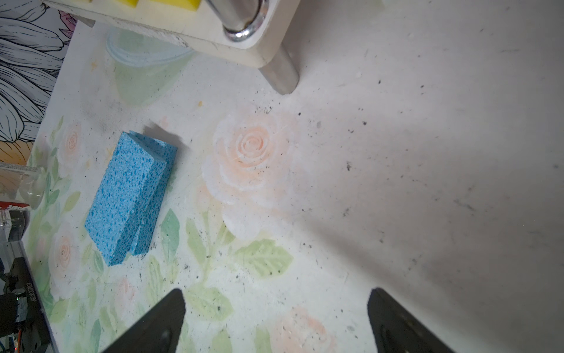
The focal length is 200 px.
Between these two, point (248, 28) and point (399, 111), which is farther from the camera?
point (399, 111)

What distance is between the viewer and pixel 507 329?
3.95 inches

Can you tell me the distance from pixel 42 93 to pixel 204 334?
0.65m

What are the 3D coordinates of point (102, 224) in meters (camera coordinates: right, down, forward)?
(-0.195, 0.039, 0.221)

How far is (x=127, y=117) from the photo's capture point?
281 mm

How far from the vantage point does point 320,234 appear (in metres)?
0.15

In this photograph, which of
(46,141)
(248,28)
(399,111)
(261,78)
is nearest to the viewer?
(248,28)

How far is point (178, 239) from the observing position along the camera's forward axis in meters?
0.21

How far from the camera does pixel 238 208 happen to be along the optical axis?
0.18 meters

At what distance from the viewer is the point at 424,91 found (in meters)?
0.13

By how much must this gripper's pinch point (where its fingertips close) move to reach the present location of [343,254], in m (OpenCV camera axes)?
(0.047, -0.006, 0.043)

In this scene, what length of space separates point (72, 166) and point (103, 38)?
0.21m

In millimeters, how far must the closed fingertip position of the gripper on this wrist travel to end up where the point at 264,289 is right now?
72

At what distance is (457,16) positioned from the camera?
0.12m

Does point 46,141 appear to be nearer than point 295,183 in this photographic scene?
No

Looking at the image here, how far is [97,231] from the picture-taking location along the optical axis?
0.22 metres

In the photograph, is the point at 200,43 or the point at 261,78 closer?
the point at 200,43

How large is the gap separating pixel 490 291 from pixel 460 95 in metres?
0.10

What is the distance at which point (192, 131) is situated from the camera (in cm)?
21.9

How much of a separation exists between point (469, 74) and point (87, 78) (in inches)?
20.69

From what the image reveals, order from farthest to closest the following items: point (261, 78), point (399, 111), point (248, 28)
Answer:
point (261, 78) > point (399, 111) > point (248, 28)

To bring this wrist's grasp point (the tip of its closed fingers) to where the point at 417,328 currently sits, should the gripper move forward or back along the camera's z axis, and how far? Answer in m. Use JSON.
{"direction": "back", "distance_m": 0.026}

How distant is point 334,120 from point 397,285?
0.370 feet

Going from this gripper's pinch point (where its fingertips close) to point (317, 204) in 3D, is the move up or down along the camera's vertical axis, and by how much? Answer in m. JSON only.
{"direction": "up", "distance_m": 0.038}

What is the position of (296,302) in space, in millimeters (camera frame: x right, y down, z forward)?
(14, 81, 148)

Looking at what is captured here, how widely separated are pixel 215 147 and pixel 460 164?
19.3 centimetres

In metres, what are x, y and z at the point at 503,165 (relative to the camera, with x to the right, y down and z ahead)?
(0.124, -0.011, 0.108)
